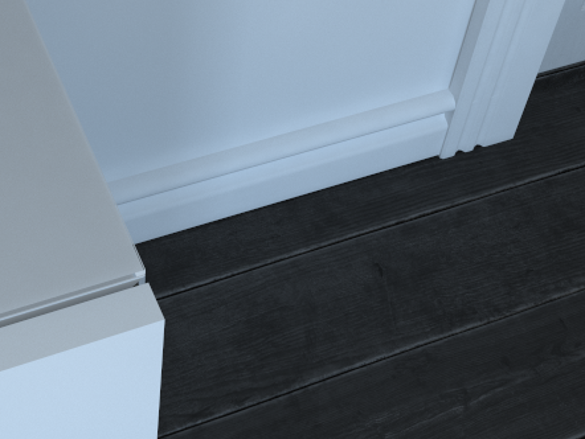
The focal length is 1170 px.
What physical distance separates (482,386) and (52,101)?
30.6 ft

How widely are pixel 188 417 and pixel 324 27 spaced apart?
49cm

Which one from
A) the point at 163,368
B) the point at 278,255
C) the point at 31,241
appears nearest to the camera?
the point at 163,368

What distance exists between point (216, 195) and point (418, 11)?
0.35 m

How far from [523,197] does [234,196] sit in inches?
16.1

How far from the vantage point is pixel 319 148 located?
156 centimetres

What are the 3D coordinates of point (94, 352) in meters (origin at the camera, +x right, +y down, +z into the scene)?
(-0.10, 0.07, 0.60)

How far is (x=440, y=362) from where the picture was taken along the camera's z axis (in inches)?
58.1

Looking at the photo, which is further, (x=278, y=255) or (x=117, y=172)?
(x=278, y=255)

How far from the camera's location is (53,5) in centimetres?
116

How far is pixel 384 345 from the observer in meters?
1.48

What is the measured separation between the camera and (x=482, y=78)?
157 centimetres

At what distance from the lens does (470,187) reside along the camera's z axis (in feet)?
5.43

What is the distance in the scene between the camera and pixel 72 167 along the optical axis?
410 inches

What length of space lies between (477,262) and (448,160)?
0.17m

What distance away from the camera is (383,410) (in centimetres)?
143

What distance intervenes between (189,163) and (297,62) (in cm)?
19

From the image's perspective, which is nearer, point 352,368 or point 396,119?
point 352,368

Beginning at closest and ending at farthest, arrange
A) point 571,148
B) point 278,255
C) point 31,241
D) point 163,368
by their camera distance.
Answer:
point 163,368
point 278,255
point 571,148
point 31,241

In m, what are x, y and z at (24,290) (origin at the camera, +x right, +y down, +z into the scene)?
(-2.34, 0.62, 10.15)

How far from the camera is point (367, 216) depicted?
160 centimetres

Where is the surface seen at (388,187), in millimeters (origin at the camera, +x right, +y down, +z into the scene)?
(131, -46, 1636)

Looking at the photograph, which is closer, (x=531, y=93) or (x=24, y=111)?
(x=531, y=93)
